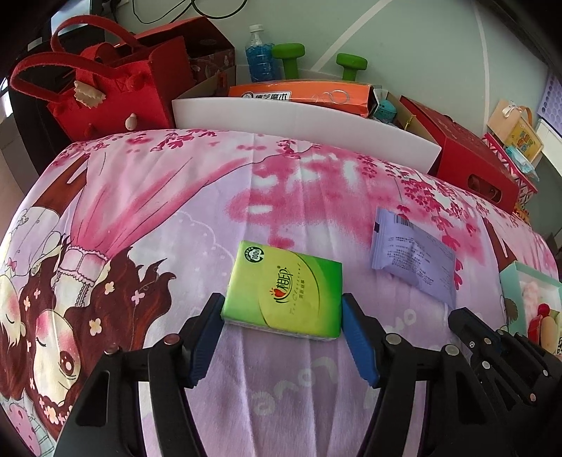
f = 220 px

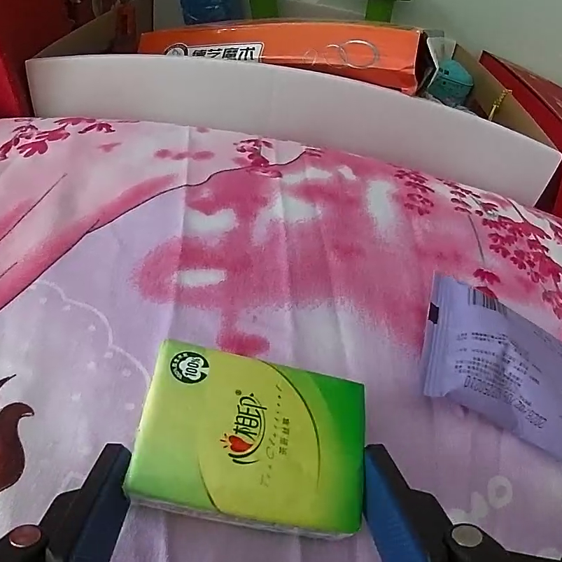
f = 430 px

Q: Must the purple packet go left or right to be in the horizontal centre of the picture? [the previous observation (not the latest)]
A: left
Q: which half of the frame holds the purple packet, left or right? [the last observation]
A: right
